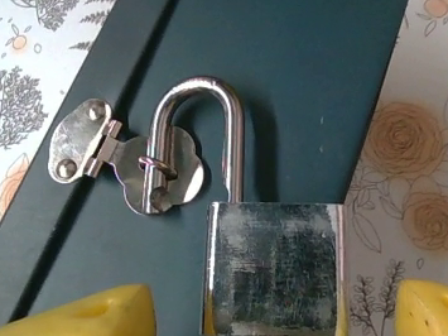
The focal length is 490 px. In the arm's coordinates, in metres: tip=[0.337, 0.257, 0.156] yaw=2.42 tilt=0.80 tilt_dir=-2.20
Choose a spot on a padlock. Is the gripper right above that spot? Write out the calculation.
Padlock: at (274, 282)
Spot straight below the gripper: (276, 306)
Offset right in the picture ~ 0.000 m
Offset up in the picture ~ 0.005 m
Picture right, in the arm's axes = (cos(yaw), sin(yaw)) = (cos(2.42), sin(2.42)) = (-0.751, 0.661)
Picture up, in the arm's axes = (-sin(yaw), cos(yaw)) = (-0.661, -0.751)
Move = offset right * picture right + offset up * picture up = 0.000 * (-0.751, 0.661) + 0.005 * (-0.661, -0.751) = (-0.003, -0.004) m
New position = tip + move = (0.337, 0.257) + (-0.003, -0.004) = (0.334, 0.253) m
Length of the move = sqrt((-0.003)**2 + (-0.004)**2) = 0.005 m
Lined up (within 0.02 m)? 0.005 < 0.02, so yes
